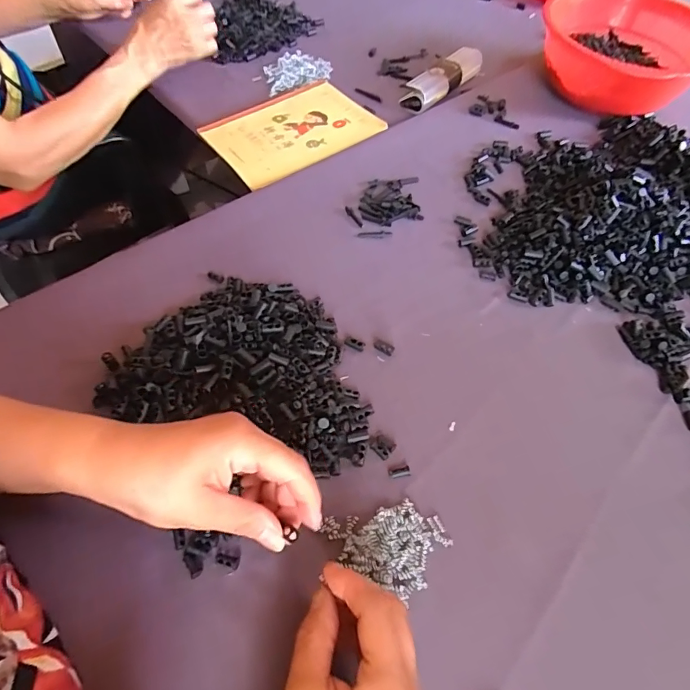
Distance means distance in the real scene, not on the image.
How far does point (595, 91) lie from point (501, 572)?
0.616 meters

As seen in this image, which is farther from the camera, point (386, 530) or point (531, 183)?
point (531, 183)

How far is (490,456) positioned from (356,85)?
0.598 m

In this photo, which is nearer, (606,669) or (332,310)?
(606,669)

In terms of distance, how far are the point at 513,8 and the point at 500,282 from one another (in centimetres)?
72.8

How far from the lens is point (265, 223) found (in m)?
0.474

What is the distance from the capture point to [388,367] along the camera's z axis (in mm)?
399

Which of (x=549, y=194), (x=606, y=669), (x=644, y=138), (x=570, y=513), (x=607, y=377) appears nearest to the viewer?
(x=606, y=669)

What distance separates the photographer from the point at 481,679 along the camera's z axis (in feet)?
0.939

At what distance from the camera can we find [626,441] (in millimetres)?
377

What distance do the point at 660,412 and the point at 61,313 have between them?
0.569 meters

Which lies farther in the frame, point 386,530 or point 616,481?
point 616,481

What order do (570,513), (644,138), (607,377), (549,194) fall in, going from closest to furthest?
(570,513)
(607,377)
(549,194)
(644,138)

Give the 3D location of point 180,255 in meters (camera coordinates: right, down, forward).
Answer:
(-0.173, -0.094, 0.458)

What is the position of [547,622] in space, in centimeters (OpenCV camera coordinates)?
(14.1, 19.4, 30.4)

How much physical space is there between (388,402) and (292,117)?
0.438 m

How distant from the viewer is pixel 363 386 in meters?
0.386

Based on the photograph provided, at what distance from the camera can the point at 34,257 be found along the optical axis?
0.747 metres

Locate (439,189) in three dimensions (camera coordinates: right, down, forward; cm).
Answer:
(11.4, -18.7, 52.5)

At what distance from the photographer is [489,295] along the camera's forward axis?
1.473 feet

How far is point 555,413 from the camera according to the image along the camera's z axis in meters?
0.383

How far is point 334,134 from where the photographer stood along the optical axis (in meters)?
0.588

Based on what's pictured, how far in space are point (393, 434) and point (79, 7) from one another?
0.843m
